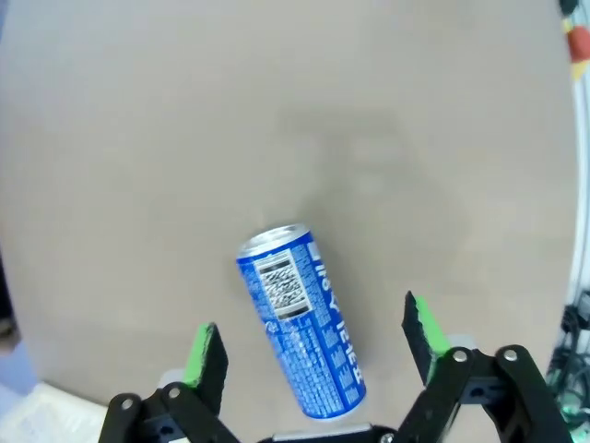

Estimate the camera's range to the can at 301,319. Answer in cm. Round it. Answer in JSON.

{"estimate_cm": 19}

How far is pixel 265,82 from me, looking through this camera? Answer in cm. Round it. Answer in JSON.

{"estimate_cm": 22}

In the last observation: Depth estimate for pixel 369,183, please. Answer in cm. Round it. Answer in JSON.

{"estimate_cm": 22}

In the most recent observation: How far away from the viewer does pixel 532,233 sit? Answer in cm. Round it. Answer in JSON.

{"estimate_cm": 21}

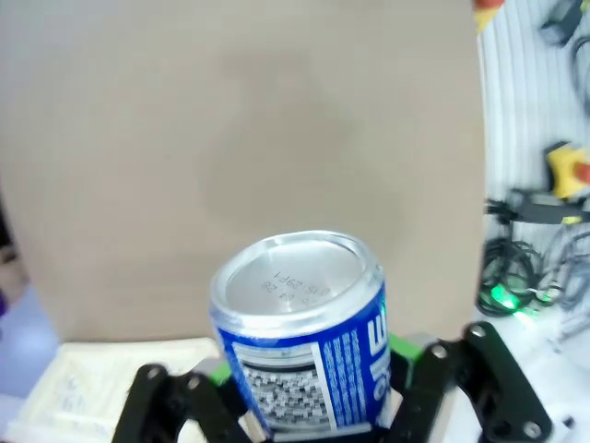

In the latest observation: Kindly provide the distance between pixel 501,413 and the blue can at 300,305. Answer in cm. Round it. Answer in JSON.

{"estimate_cm": 6}

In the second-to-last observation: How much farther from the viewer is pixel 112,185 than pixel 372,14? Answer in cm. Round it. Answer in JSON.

{"estimate_cm": 5}

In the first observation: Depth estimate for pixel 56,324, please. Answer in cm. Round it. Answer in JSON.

{"estimate_cm": 29}

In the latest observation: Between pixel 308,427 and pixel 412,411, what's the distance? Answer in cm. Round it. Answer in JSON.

{"estimate_cm": 4}

